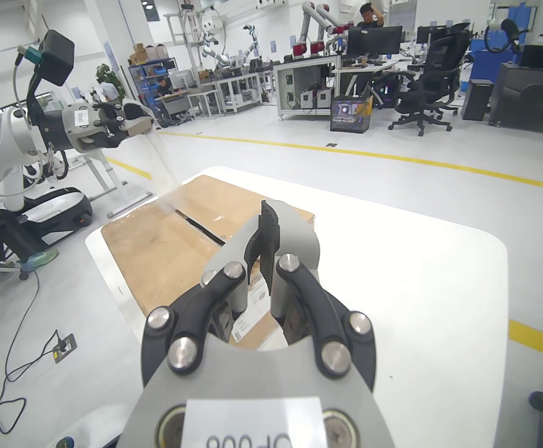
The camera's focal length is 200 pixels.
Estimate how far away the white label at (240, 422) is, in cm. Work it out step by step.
Real span ≈ 3.5 cm
Edges: (183, 422), (323, 422)
Span in the image = 323 - 183 = 140 px
Depth = focal length × real span / span in the image = 200 × 3.5 / 140 = 5.0 cm
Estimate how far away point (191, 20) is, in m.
4.762
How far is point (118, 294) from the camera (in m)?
0.457
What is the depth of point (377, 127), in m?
2.718
